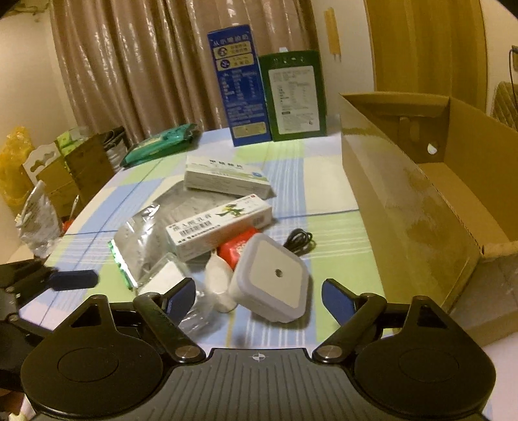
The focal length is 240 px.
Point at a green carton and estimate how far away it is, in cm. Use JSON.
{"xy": [295, 94], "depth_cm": 44.1}
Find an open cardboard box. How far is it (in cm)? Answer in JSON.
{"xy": [405, 194], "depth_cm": 12.9}
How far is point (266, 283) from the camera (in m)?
0.178
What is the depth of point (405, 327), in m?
0.061
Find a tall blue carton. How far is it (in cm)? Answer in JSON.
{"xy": [240, 84], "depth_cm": 44.2}
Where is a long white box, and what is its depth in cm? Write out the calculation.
Pixel: (227, 178)
Edges: (185, 170), (269, 183)
Size in pixels = √((269 − 185)² + (183 − 170)²) = 85 px
Actual size ≈ 11.7 cm
Distance from the camera = focal length × actual size / size in pixels = 240 × 11.7 / 85 = 33.0 cm
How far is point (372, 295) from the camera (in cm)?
9.0
